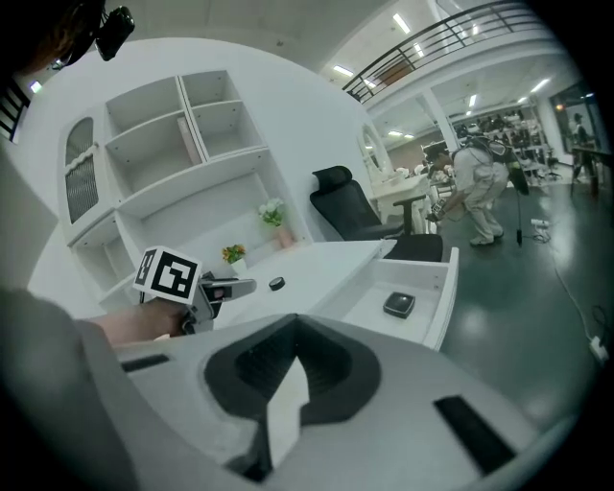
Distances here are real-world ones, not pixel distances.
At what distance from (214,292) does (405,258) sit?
950 millimetres

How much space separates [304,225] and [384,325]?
536mm

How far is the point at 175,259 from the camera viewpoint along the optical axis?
0.15m

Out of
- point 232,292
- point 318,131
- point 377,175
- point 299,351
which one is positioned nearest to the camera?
point 299,351

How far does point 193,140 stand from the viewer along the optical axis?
43.6cm

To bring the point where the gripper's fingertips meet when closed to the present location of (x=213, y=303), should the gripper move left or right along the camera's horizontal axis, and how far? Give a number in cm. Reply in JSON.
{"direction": "left", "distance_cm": 13.0}

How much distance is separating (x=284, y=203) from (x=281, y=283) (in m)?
0.46

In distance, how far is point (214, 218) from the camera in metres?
0.70

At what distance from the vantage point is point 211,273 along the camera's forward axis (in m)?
0.67

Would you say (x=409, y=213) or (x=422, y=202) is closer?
(x=409, y=213)

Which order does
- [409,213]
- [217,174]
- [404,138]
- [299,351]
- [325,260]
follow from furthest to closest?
[404,138], [409,213], [217,174], [325,260], [299,351]

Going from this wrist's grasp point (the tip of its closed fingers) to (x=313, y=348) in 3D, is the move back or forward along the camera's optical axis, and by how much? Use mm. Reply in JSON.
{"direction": "back", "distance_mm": 23}

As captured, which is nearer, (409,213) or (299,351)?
(299,351)

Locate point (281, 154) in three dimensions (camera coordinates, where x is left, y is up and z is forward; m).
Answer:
(0.125, 0.605, 0.868)

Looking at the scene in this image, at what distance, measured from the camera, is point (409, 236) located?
94.3 centimetres

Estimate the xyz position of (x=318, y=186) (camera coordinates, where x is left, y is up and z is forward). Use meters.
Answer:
(-0.130, 0.436, 1.017)

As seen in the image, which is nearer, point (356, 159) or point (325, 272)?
point (325, 272)

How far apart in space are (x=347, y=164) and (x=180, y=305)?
1502 mm

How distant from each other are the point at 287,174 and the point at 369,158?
1125mm

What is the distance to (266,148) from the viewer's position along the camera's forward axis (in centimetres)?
59.5

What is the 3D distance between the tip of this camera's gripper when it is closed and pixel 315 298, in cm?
20.8

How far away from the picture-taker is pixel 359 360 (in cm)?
5.2

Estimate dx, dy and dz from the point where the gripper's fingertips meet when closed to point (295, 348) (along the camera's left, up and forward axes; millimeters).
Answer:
(-3, -27, -8)

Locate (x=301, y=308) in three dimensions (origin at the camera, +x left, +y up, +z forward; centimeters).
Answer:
(-0.3, -13.1, 28.9)

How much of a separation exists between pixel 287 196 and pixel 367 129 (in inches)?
66.53

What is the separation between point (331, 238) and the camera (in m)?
1.07

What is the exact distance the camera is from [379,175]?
4.850 feet
